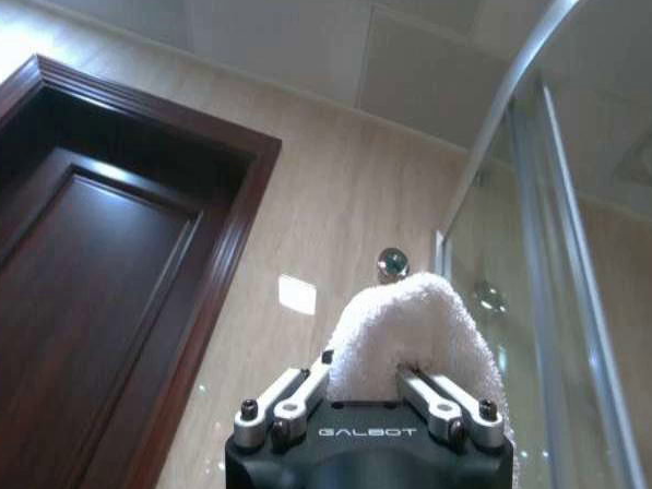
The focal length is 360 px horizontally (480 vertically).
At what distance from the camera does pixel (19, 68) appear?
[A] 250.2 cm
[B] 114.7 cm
[B]
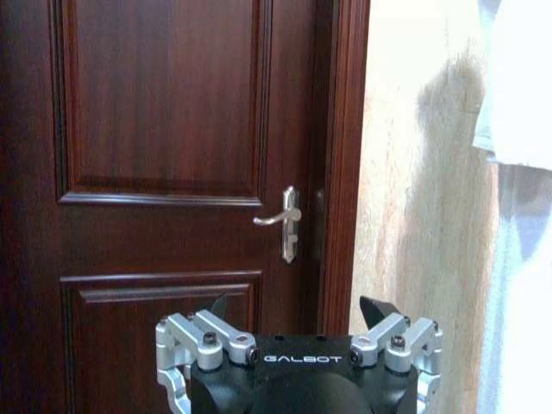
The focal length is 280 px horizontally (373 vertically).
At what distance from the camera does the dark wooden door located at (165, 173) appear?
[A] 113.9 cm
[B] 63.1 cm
[B]
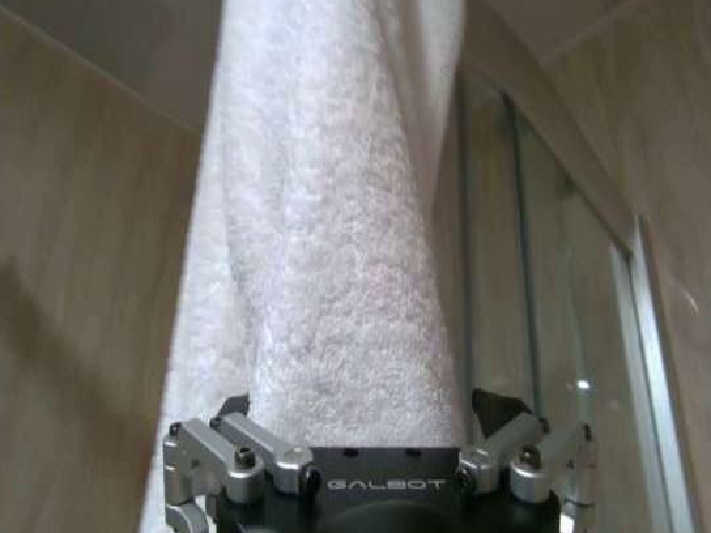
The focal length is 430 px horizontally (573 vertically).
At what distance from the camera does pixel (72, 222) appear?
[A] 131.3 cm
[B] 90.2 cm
[B]
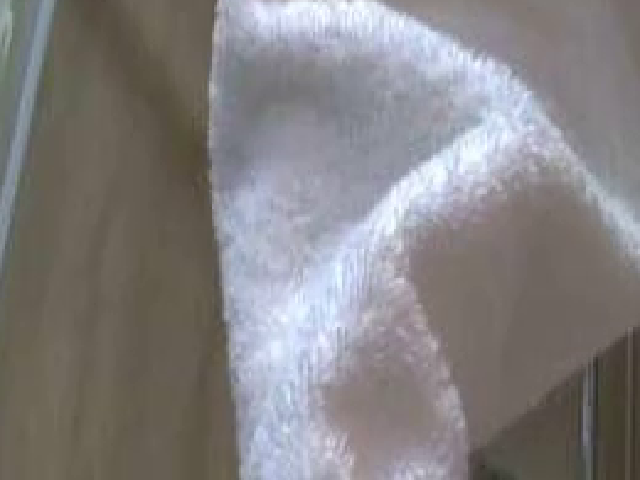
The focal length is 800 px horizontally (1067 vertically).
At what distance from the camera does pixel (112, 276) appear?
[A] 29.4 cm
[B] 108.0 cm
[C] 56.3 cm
[B]
